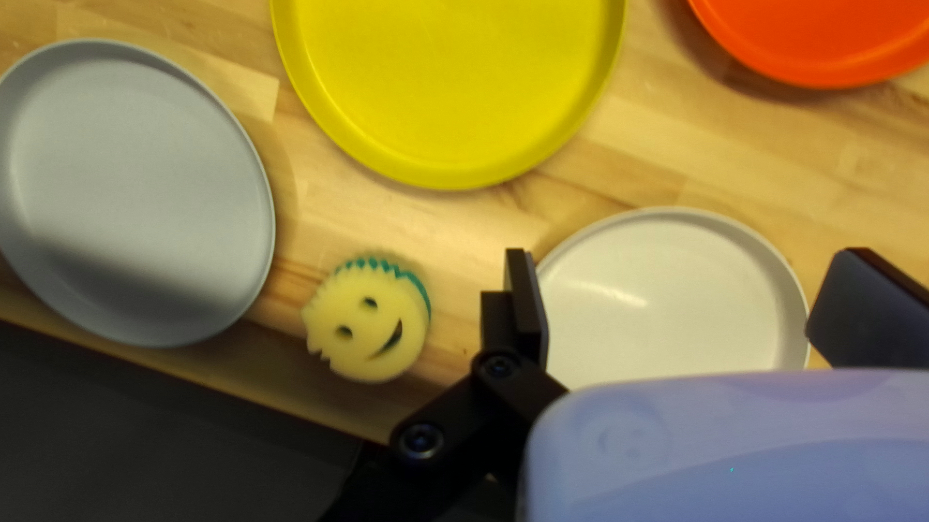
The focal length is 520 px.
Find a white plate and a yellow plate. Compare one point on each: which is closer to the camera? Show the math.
White plate: pixel (137, 207), depth ≈ 44.5 cm
Yellow plate: pixel (450, 87), depth ≈ 39.6 cm
Compare the depths: 39.6 < 44.5
Closer to the camera: yellow plate
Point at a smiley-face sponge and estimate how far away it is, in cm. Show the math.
Position in the image: (366, 314)
Edge pixels: (331, 369), (409, 270)
Size in pixels = √((409 − 331)² + (369 − 270)²) = 126 px
Physical size ≈ 10.6 cm
Distance = focal length × physical size ÷ size in pixels = 520 × 10.6 ÷ 126 = 43.7 cm
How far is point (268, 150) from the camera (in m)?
0.425
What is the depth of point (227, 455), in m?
0.483
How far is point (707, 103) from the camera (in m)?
0.389
